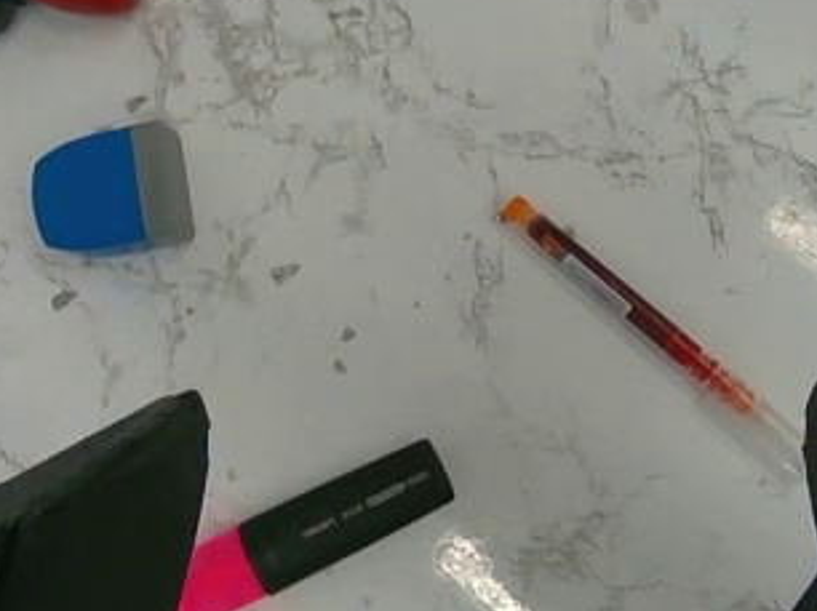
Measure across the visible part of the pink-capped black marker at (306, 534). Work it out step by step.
True size ≈ 2.6 cm
Endpoints: (288, 499), (322, 566)
Size in pixels = sqrt((322 - 288)^2 + (566 - 499)^2) = 75 px
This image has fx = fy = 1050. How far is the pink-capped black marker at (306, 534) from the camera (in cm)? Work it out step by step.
Distance = focal length * true size / size in pixels = 1050 * 2.6 / 75 = 36.4 cm
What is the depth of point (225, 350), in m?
0.386
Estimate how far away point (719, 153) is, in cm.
38.3
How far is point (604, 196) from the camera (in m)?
0.383
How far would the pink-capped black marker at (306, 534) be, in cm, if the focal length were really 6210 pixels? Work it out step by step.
Distance = focal length * true size / size in pixels = 6210 * 2.6 / 75 = 215.3 cm
